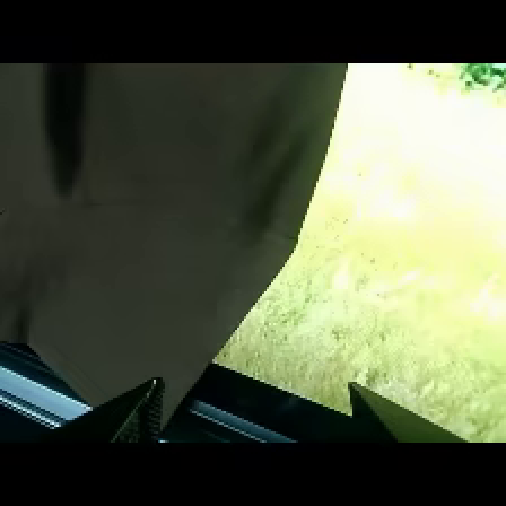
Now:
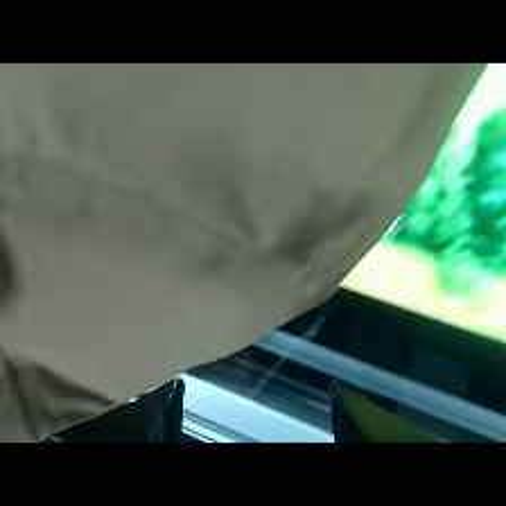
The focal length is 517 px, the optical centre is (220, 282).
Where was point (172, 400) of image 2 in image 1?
on the gripper
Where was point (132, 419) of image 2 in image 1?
on the gripper
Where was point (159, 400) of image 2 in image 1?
on the gripper
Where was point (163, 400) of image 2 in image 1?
on the gripper
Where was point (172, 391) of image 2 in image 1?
on the gripper
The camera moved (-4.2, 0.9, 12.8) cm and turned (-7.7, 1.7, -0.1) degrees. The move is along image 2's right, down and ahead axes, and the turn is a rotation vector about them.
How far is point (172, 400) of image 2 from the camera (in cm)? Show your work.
In image 1: it moves with the camera, so can't triangulate
Estimated depth ~ 18.1 cm
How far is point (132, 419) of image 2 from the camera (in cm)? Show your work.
In image 1: it moves with the camera, so can't triangulate
Estimated depth ~ 15.0 cm
